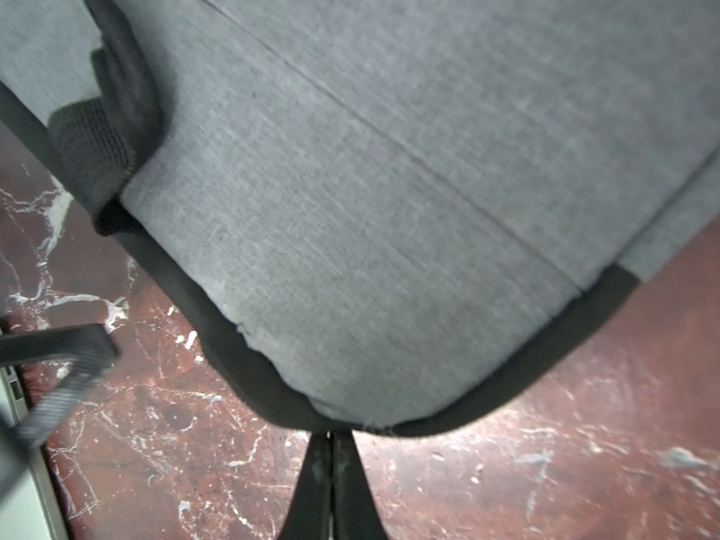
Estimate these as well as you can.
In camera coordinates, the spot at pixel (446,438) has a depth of 5 inches.
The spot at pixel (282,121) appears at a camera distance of 3 inches.
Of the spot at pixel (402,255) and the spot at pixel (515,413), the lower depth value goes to the spot at pixel (402,255).
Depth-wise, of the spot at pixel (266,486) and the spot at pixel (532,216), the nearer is the spot at pixel (532,216).
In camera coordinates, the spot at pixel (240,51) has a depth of 3 inches.
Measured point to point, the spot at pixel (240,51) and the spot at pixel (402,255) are 3 inches apart.
